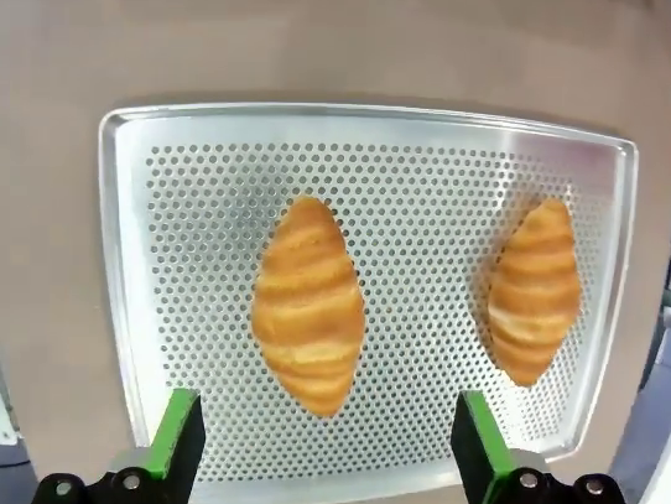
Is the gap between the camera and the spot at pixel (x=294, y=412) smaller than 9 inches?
No.
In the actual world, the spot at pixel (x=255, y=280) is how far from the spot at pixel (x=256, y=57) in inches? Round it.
About 6 inches.
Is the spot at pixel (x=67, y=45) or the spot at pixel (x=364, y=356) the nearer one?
The spot at pixel (x=67, y=45).
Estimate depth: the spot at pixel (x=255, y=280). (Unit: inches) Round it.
About 11 inches.
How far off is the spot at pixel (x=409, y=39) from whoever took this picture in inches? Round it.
About 11 inches.
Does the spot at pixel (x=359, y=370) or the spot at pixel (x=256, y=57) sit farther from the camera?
The spot at pixel (x=359, y=370).
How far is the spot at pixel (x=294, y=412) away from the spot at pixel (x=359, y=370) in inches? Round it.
About 2 inches.
